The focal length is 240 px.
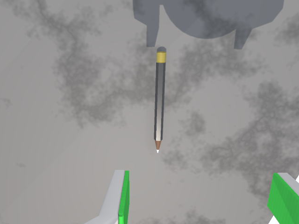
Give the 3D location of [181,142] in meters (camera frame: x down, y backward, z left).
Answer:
(0.031, -0.247, -0.032)

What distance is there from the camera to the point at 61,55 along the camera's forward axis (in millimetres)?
224

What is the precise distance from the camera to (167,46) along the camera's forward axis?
0.723 ft

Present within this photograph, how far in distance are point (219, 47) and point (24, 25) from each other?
17.7 cm

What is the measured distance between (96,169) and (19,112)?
97 millimetres

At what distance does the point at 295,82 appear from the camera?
0.748 ft

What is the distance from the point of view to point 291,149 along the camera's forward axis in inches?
9.73

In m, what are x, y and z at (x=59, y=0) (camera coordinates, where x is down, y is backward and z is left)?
(-0.098, -0.210, 0.079)

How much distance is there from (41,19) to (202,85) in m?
0.157

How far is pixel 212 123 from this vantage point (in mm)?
241

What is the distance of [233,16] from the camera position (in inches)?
8.37

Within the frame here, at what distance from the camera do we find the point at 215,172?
0.839ft

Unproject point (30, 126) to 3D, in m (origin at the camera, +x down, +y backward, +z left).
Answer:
(0.014, -0.244, 0.121)

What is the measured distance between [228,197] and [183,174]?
56 millimetres

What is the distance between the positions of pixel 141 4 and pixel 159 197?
0.642 ft

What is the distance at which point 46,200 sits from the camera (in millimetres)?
269

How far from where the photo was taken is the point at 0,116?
0.792 feet
